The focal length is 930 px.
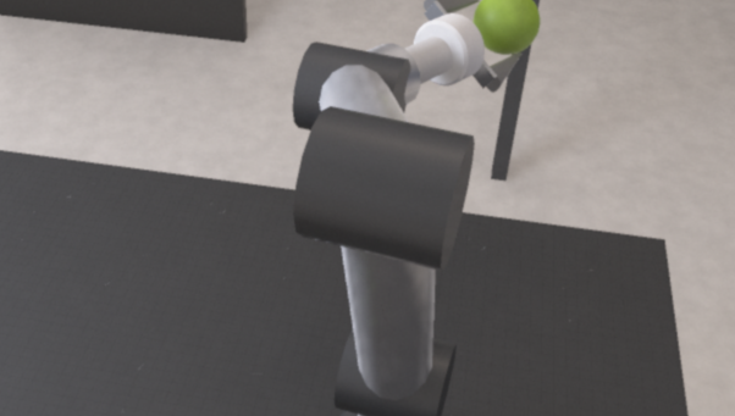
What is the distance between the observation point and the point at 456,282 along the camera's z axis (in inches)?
48.70

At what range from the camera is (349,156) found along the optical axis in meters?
0.596

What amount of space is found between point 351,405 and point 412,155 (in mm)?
397

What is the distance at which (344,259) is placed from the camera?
700mm

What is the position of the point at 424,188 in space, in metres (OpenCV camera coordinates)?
(0.035, -0.012, 0.584)

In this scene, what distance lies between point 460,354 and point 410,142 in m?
0.595

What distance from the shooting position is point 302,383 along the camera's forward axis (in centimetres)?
109.9

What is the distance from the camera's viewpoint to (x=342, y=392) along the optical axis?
0.907 m

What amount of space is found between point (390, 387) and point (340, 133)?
1.121ft

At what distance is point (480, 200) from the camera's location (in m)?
2.536

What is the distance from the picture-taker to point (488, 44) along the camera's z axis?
1.141m

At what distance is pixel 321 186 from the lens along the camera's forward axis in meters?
0.597

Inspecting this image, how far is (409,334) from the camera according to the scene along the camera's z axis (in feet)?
2.518

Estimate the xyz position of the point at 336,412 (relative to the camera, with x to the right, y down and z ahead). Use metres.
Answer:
(-0.036, 0.236, 1.070)

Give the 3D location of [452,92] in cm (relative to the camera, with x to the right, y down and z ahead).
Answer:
(26.5, -36.4, 292.4)

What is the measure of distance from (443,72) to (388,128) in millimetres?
470
